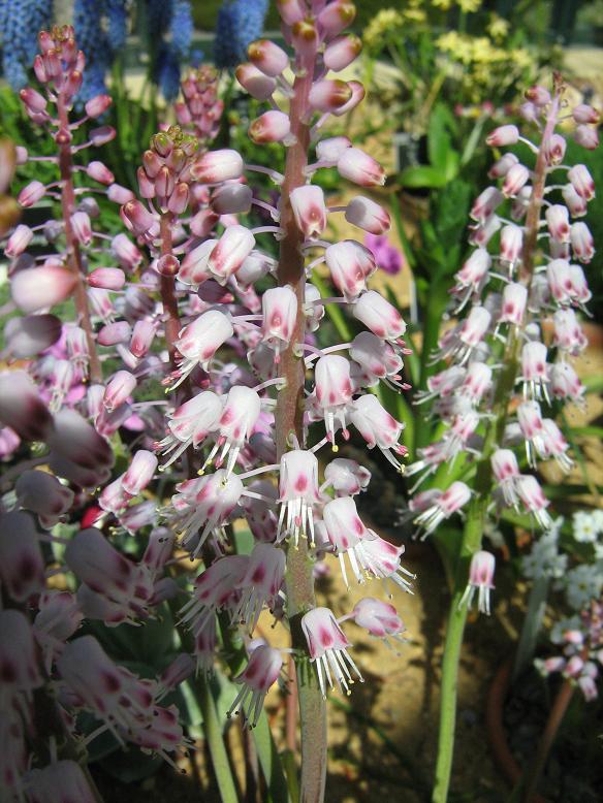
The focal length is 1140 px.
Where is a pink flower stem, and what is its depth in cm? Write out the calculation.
Position in the image: (75, 244)
Endpoints: (59, 93), (94, 382)
Apparent size = √((94 − 59)² + (382 − 93)²) = 291 px
True size ≈ 6.5 cm
Depth = focal length × true size / apparent size = 1140 × 6.5 / 291 = 25.5 cm
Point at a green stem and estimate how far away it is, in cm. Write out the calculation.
Position in the image: (531, 624)
Endpoints: (515, 679), (543, 577)
Apparent size = √((543 − 515)² + (679 − 577)²) = 106 px
True size ≈ 3.0 cm
Depth = focal length × true size / apparent size = 1140 × 3.0 / 106 = 32.3 cm
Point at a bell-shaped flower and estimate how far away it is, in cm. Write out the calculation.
Position in the image: (297, 493)
Endpoints: (296, 545), (298, 449)
Apparent size = √((298 − 296)² + (545 − 449)²) = 96 px
True size ≈ 1.7 cm
Depth = focal length × true size / apparent size = 1140 × 1.7 / 96 = 20.2 cm
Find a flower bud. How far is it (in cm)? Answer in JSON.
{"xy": [41, 287], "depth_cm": 16.3}
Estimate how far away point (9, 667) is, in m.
0.17
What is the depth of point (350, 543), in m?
0.20
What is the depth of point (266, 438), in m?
0.22
